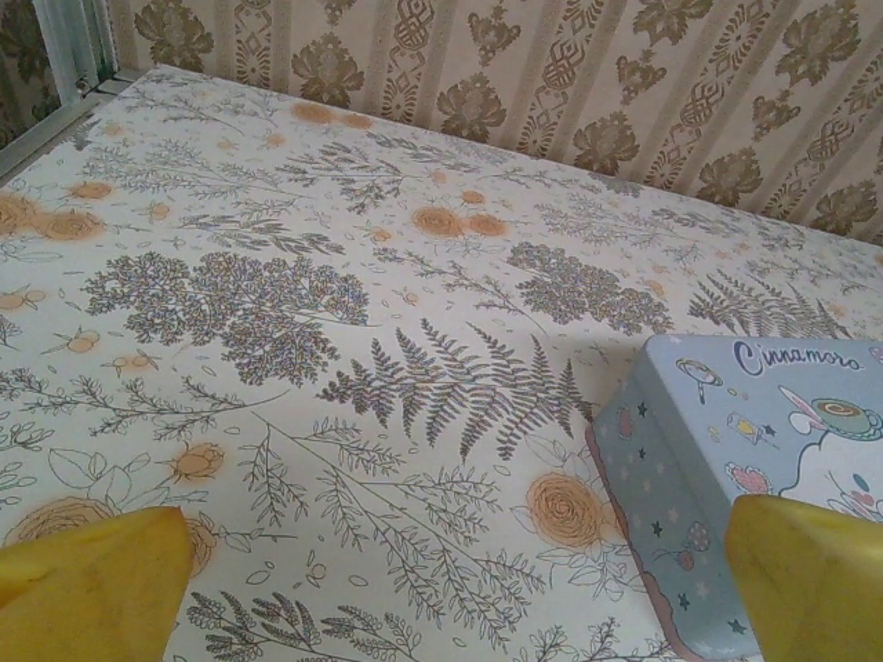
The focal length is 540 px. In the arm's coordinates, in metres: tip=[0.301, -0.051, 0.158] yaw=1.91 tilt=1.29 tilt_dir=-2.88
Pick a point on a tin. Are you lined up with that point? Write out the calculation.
Tin: pixel (752, 468)
Spot straight below the gripper: below the picture
Gap right in the picture: about 0.142 m
Gap up in the picture: about 0.076 m
Picture right, in the arm's axes = (cos(yaw), sin(yaw)) = (cos(1.91), sin(1.91)) = (-0.333, 0.943)
Picture up, in the arm's axes = (-sin(yaw), cos(yaw)) = (-0.943, -0.333)
Move = gap right * picture right + gap up * picture up = 0.142 * (-0.333, 0.943) + 0.076 * (-0.943, -0.333) = (-0.119, 0.109) m
Goal = tip + move = (0.301, -0.051) + (-0.119, 0.109) = (0.182, 0.058) m
Distance to move = sqrt((-0.119)^2 + 0.109^2) = 0.161 m
Lined up (within 0.02 m)? 0.161 >= 0.02, so no
